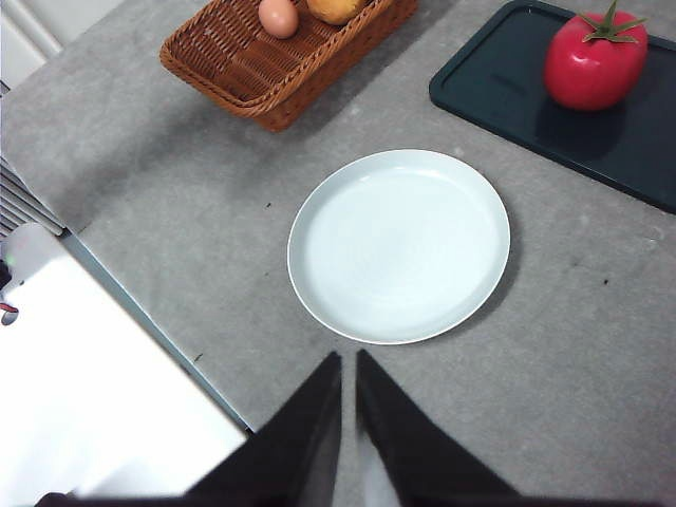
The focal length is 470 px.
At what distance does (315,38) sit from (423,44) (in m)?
0.131

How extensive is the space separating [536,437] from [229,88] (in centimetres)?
48.0

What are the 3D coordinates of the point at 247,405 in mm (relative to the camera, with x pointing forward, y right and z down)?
(377, -78, 121)

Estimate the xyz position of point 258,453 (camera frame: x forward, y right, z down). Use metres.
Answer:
(0.076, -0.014, 0.032)

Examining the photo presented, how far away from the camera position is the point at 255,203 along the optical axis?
47.6 cm

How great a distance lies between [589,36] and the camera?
1.234 feet

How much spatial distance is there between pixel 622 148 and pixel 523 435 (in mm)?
248

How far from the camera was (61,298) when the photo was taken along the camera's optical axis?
48.0 cm

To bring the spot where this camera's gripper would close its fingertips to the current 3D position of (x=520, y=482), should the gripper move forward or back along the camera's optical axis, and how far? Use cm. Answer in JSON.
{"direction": "forward", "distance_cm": 18.5}

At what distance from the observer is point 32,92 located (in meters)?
0.680

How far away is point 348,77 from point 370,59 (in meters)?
0.033

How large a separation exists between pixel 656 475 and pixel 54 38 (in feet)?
5.389

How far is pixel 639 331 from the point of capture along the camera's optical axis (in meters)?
0.332

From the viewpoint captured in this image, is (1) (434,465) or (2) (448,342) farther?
(2) (448,342)

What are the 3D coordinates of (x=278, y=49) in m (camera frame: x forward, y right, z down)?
(0.575, -0.082, -0.244)

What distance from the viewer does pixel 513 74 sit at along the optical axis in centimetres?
46.5

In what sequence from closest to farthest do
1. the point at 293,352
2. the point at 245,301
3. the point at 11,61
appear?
the point at 293,352, the point at 245,301, the point at 11,61

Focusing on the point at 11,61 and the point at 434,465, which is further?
the point at 11,61

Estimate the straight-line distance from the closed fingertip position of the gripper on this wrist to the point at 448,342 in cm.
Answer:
25.3

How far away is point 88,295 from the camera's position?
47.5 cm

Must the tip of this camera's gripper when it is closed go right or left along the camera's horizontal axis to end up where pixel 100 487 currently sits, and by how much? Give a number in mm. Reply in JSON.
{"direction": "left", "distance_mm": 194}

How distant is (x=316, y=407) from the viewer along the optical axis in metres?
0.091

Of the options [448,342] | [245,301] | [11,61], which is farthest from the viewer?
[11,61]

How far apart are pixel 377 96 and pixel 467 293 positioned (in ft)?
0.803

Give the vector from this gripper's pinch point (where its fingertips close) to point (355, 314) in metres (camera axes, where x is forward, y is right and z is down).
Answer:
(0.264, 0.006, 0.021)

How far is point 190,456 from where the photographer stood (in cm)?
37.1

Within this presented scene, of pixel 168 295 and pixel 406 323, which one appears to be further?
pixel 168 295
